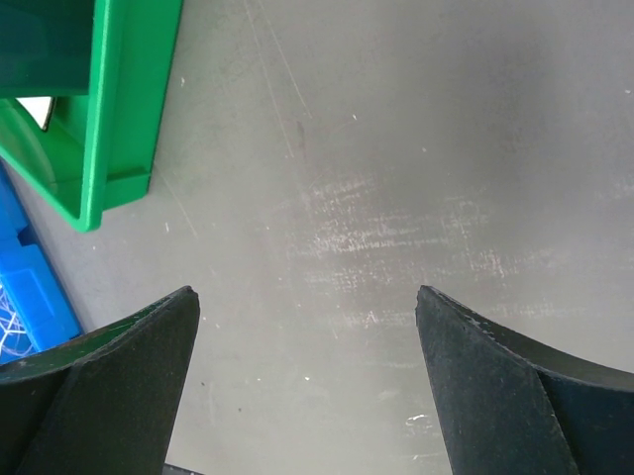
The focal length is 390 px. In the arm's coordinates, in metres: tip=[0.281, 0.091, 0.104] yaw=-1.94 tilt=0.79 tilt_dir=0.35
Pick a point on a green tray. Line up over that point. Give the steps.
Green tray: at (89, 163)
Spot straight below the gripper: (398, 235)
Error right in the picture ≈ -0.194 m
Error up in the picture ≈ 0.034 m
Picture right, in the arm's axes = (cos(yaw), sin(yaw)) = (cos(-1.94), sin(-1.94)) = (-0.361, -0.933)
Picture up, in the arm's axes = (-sin(yaw), cos(yaw)) = (0.933, -0.361)
Move = error right * picture right + error up * picture up = -0.194 * (-0.361, -0.933) + 0.034 * (0.933, -0.361) = (0.102, 0.169) m
New position = tip + move = (0.281, 0.091) + (0.102, 0.169) = (0.383, 0.260) m
Length of the move = sqrt(0.102^2 + 0.169^2) = 0.197 m
Lined up before moving (within 0.02 m)? 0.197 >= 0.02, so no
